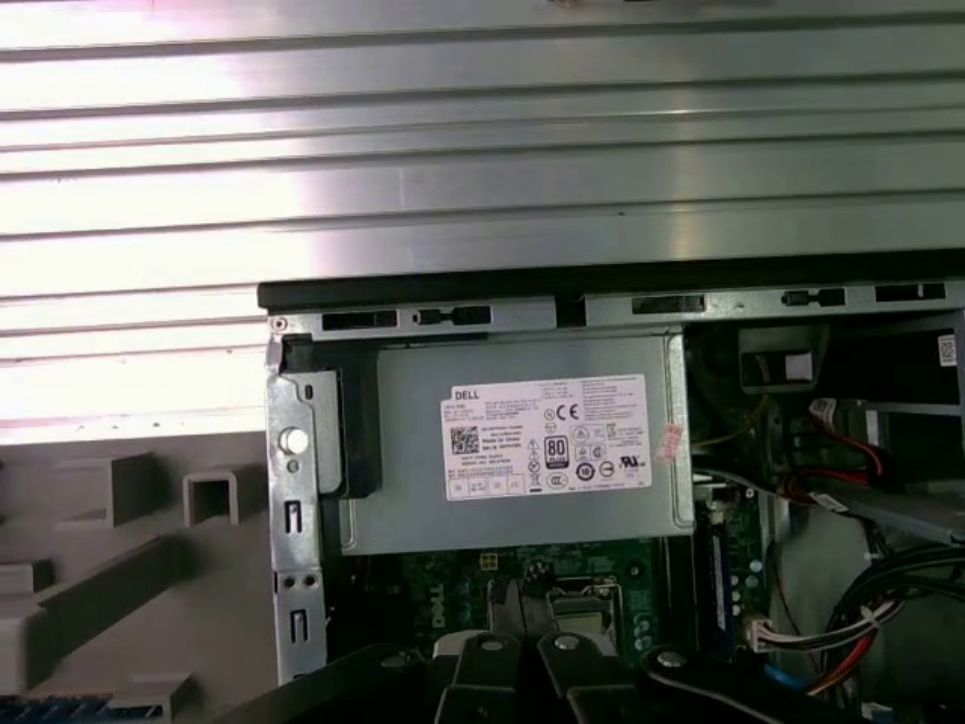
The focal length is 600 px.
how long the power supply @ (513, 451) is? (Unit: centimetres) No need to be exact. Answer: 11 cm.
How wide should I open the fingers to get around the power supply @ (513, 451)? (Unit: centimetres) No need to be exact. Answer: 8 cm.
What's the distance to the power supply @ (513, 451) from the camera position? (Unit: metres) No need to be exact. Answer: 0.22 m.
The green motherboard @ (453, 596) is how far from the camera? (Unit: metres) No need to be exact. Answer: 0.36 m.
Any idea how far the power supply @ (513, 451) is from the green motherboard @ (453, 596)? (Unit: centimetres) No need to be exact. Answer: 18 cm.
